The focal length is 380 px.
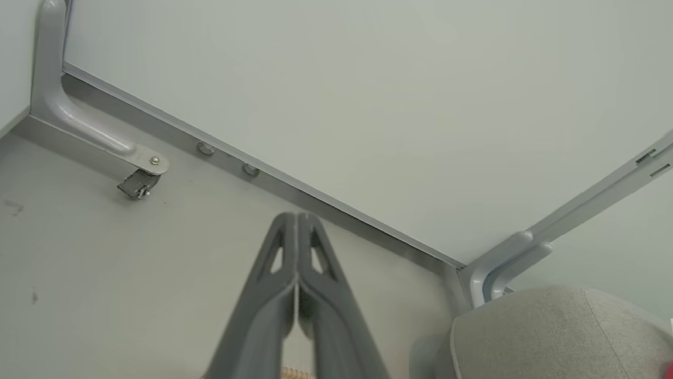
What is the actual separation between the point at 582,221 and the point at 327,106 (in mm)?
595

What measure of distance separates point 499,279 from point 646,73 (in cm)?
50.7

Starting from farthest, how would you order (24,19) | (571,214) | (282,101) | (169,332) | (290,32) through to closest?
1. (571,214)
2. (282,101)
3. (290,32)
4. (169,332)
5. (24,19)

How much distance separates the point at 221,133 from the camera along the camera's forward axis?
0.681 meters

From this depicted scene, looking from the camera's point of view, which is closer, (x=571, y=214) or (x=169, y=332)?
(x=169, y=332)

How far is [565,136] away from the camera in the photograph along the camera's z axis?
2.322ft

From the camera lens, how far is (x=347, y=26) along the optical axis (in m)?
0.569

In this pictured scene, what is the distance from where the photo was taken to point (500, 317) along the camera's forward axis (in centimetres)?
61.3

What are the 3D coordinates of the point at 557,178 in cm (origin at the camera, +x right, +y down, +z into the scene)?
(41.8, -2.0, 76.9)

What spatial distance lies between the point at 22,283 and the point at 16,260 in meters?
0.034

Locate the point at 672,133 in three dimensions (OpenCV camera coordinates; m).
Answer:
(0.582, -0.097, 0.713)

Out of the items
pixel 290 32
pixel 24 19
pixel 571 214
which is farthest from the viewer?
pixel 571 214

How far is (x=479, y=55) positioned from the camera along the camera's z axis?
0.607m

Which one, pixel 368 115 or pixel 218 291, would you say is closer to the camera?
pixel 218 291

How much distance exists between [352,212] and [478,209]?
0.835ft

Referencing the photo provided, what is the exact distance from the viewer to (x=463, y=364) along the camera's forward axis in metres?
0.617

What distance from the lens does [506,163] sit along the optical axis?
2.441 ft

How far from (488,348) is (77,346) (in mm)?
578

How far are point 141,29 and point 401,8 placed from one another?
1.283ft

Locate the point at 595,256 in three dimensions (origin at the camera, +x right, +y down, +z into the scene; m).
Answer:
(0.585, 0.152, 0.915)

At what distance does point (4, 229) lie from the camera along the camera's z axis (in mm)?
439

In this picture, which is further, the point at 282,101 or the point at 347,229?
the point at 347,229

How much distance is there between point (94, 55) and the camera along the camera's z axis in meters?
0.574
